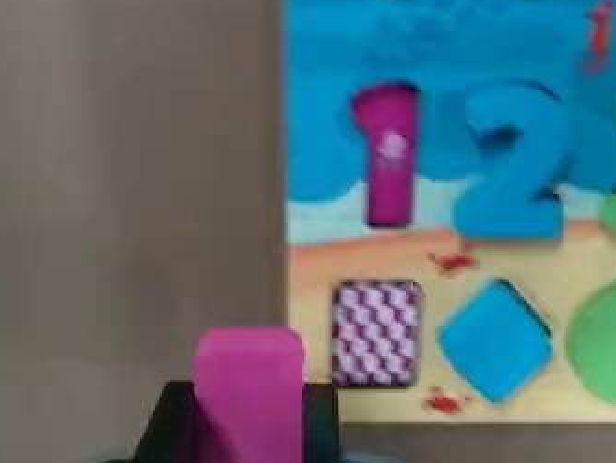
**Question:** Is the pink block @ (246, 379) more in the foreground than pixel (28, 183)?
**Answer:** Yes

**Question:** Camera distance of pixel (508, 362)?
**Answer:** ~20.9 cm

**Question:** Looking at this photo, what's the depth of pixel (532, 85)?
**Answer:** ~18.4 cm

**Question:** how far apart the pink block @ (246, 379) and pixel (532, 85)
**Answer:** ~10.5 cm

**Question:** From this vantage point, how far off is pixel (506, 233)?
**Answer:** ~19.6 cm

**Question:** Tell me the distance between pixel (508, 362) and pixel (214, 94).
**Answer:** ~11.2 cm

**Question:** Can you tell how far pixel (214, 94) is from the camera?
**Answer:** ~18.8 cm

